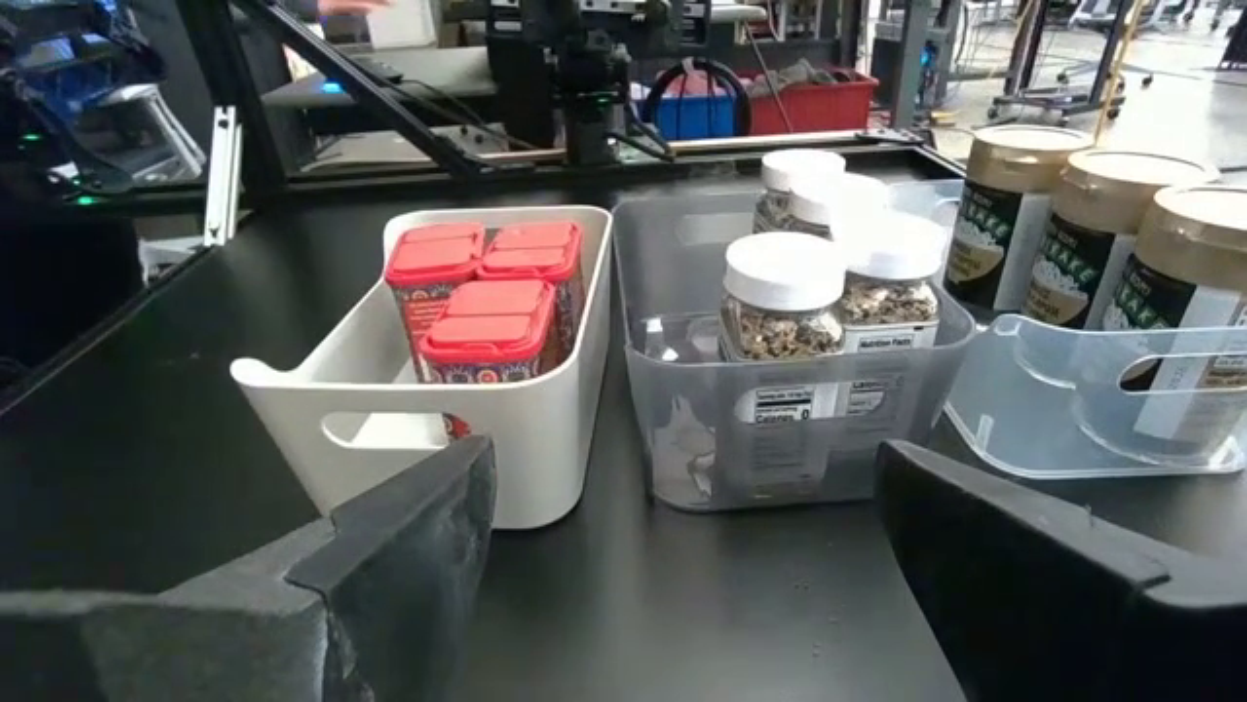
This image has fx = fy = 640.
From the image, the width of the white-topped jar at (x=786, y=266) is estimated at 4 cm.
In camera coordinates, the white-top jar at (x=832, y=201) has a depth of 29 cm.
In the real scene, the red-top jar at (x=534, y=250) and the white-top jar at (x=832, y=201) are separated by 15 cm, point to point.
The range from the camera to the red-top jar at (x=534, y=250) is 34 cm.
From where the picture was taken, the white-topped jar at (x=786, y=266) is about 23 cm away.
